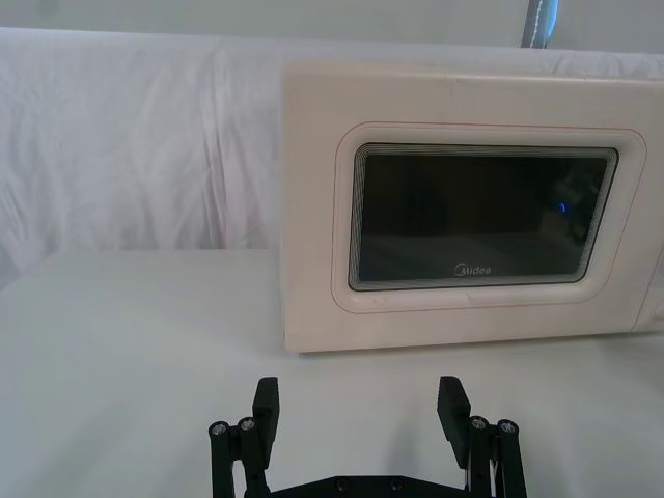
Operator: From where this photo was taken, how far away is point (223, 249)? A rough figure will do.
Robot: approx. 28 inches
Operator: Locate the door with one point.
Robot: (477, 218)
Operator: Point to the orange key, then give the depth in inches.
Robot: I don't see an orange key.
